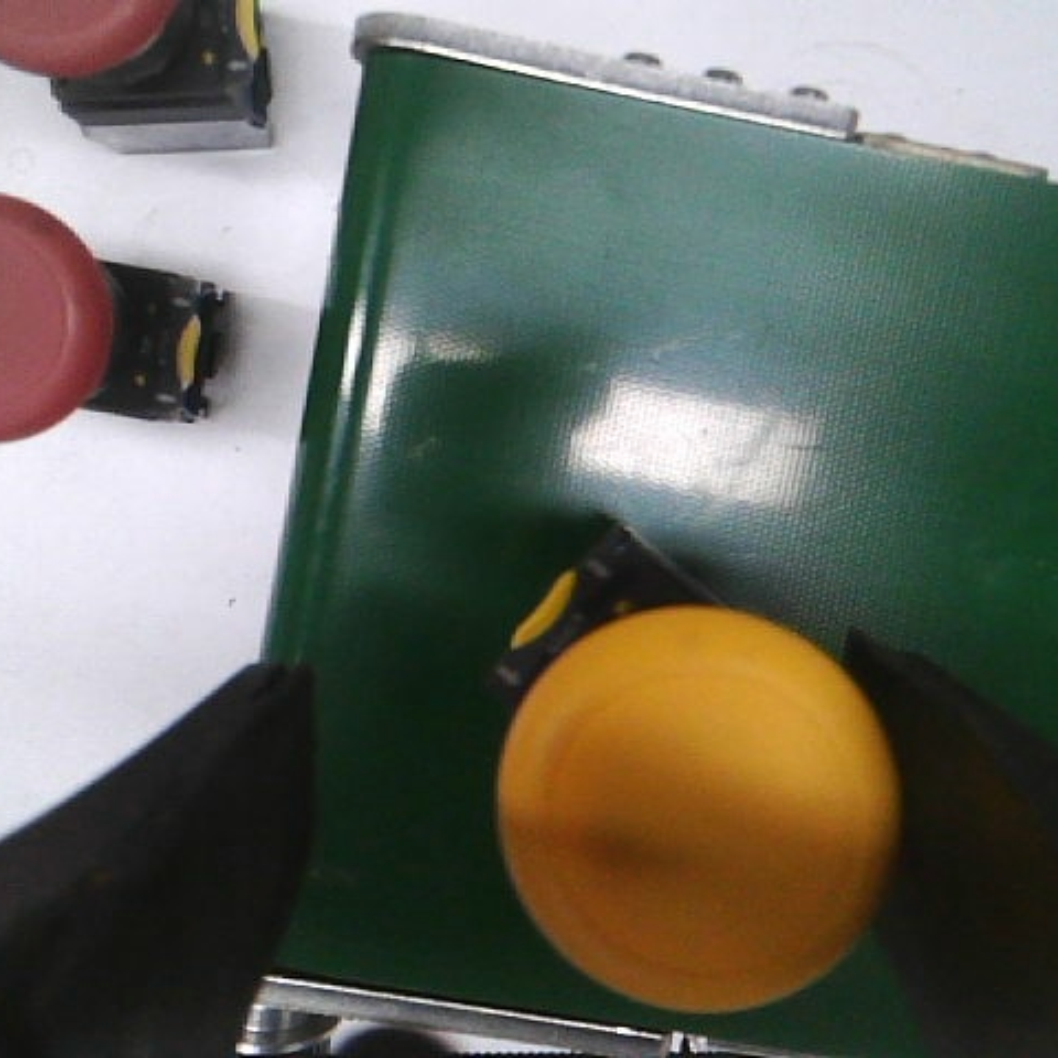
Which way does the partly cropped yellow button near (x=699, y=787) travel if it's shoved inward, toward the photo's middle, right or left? left
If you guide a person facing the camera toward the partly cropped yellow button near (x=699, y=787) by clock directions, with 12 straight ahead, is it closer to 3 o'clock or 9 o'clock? 9 o'clock
